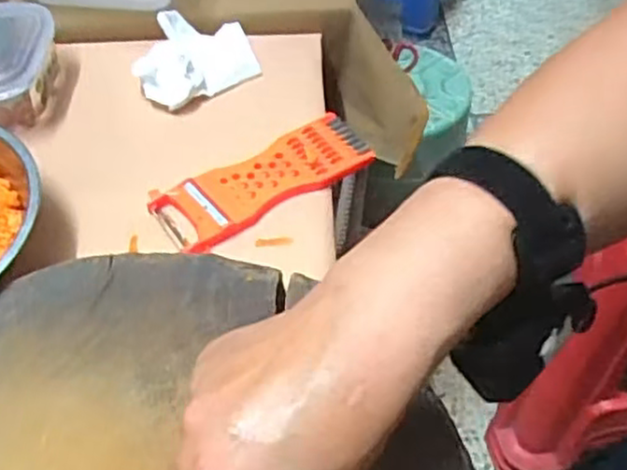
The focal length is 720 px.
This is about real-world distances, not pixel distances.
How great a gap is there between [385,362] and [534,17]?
6.067ft

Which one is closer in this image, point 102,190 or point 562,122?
point 562,122

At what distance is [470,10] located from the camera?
76.73 inches

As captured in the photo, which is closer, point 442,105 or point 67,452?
point 67,452

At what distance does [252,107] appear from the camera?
60.9 centimetres

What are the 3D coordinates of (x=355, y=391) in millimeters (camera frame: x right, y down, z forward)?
(15, 56, 258)

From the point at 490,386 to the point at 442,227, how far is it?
90 mm

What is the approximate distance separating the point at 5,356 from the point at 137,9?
14.50 inches

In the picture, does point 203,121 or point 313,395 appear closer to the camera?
point 313,395

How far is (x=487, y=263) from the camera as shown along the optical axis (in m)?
0.279

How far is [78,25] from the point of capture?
25.14 inches

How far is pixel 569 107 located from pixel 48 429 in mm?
305

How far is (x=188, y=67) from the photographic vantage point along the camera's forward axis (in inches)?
23.06

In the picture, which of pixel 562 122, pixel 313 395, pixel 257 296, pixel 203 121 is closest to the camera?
pixel 313 395

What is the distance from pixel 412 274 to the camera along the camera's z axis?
0.274 metres

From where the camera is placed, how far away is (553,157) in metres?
0.296

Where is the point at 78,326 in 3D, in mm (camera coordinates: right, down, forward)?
(-139, 54, 417)

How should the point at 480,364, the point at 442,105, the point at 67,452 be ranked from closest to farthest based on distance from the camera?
the point at 480,364
the point at 67,452
the point at 442,105

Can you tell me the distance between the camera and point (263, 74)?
61.8cm

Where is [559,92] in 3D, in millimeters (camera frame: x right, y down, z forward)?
(104, -61, 311)

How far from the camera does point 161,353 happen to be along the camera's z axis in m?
0.406

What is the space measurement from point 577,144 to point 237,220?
0.880 feet

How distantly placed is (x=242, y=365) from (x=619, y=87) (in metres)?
0.191
